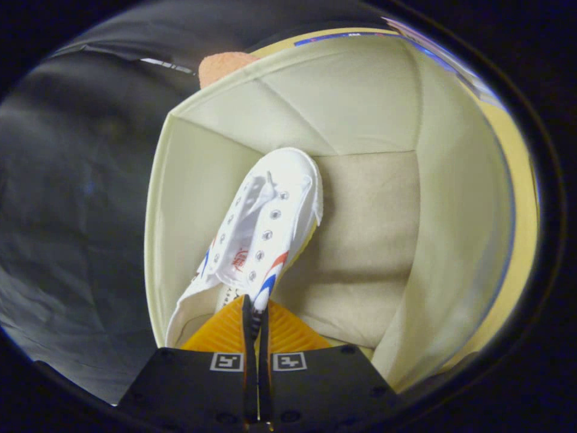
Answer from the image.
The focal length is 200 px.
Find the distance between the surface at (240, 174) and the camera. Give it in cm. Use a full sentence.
Relative to the camera, the surface at (240, 174) sits at a depth of 21.8cm.
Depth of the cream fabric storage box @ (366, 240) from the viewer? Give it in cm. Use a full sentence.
From the viewpoint of this photo, the cream fabric storage box @ (366, 240) is 21.5cm away.
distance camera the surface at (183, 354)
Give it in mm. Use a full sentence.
Looking through the camera, the surface at (183, 354) is about 54mm away.
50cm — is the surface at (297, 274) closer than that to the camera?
Yes.
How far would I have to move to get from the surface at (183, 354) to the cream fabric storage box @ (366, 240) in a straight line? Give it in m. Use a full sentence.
The cream fabric storage box @ (366, 240) lies at a distance from the surface at (183, 354) of about 0.211m.
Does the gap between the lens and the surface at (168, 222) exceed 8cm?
Yes.
